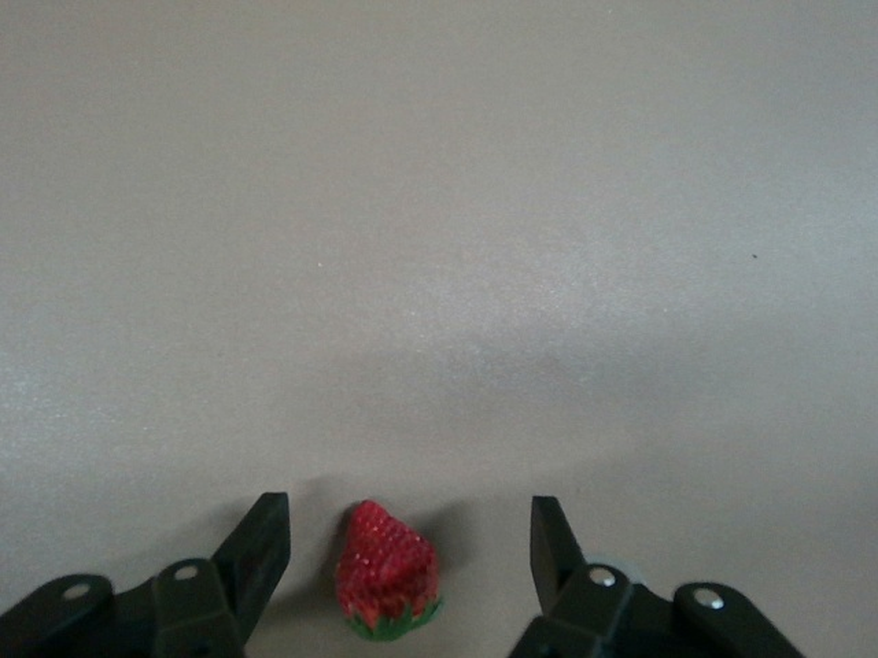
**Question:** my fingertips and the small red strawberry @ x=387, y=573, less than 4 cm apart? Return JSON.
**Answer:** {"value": true}

